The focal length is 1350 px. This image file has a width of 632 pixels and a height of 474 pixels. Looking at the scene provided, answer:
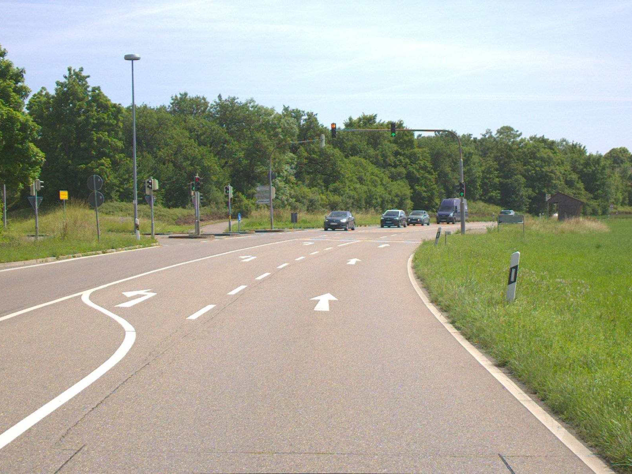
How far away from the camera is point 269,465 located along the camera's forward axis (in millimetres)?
8309

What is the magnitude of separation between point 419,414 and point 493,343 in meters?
5.21

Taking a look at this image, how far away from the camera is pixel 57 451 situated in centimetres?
868

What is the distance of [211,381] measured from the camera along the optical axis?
485 inches

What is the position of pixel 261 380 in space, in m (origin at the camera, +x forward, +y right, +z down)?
(12.51, -0.50, 1.32)

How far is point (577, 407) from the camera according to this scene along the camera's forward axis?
10230 mm

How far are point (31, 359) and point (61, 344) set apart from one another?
4.90 ft

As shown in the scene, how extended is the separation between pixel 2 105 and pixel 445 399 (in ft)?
179

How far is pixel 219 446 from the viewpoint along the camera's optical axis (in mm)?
8954

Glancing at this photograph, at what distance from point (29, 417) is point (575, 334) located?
667 cm

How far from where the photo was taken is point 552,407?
11.0 metres

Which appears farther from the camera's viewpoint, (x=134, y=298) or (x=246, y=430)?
(x=134, y=298)

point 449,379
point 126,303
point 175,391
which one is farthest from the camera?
point 126,303

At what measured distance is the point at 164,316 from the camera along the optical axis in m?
19.9

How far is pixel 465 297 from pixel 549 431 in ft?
39.5

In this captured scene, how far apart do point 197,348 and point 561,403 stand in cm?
590

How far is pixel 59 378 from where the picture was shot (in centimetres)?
1235

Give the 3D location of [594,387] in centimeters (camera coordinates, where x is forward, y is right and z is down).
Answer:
(1062, 218, 117)

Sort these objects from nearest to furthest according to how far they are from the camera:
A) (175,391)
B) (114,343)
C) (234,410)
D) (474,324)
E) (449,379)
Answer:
(234,410), (175,391), (449,379), (114,343), (474,324)

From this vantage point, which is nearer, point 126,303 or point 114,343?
point 114,343

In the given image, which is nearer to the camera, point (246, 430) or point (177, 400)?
point (246, 430)

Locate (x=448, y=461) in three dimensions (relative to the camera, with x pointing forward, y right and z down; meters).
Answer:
(8.57, 0.84, 1.41)

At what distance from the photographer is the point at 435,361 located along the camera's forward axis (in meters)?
14.5
